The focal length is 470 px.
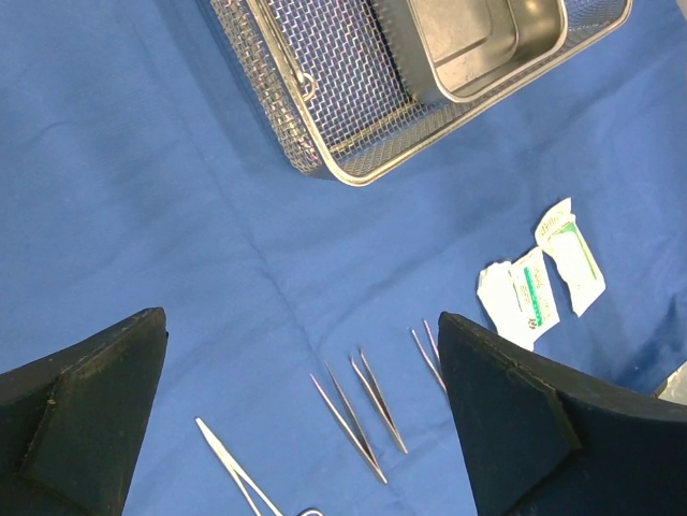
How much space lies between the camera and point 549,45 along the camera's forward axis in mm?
412

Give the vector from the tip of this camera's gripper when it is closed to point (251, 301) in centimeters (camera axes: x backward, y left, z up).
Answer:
(-19.4, 5.5, -1.4)

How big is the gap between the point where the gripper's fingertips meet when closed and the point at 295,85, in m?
0.173

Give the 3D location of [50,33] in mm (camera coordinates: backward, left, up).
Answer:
(-262, 174, 134)

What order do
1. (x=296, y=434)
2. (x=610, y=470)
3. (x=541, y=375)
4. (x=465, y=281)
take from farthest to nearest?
(x=465, y=281) → (x=296, y=434) → (x=541, y=375) → (x=610, y=470)

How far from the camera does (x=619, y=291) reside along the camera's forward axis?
1.900 ft

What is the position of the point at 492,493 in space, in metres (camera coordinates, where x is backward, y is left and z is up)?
(-0.108, -0.034, -0.054)

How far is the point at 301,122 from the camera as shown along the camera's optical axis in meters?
0.284

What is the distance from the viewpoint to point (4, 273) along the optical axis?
261 millimetres

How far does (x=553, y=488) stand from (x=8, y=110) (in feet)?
1.034

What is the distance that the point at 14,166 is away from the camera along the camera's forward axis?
0.848ft

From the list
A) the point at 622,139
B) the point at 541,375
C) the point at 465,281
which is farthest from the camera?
the point at 622,139

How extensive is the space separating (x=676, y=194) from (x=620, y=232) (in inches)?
4.81

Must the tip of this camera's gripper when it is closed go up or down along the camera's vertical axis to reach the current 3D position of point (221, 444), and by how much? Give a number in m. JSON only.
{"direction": "down", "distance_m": 0.121}

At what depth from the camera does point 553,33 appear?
41.9cm

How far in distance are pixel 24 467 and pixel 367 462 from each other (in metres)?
0.377

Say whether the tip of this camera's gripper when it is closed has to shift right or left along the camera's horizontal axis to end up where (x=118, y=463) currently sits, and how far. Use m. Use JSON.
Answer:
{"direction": "left", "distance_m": 0.041}

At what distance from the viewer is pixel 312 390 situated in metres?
0.376

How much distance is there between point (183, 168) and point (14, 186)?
10.1 cm

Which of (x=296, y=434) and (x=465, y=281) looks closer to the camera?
(x=296, y=434)

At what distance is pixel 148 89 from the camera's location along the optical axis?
0.293m

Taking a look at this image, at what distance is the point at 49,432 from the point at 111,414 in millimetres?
26

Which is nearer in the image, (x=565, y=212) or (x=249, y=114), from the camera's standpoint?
(x=249, y=114)

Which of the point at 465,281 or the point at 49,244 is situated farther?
the point at 465,281

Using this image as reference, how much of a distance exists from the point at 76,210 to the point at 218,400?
16.5 cm

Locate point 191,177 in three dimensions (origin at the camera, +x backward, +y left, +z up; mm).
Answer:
(-312, 105, 55)

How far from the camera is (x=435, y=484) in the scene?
455 millimetres
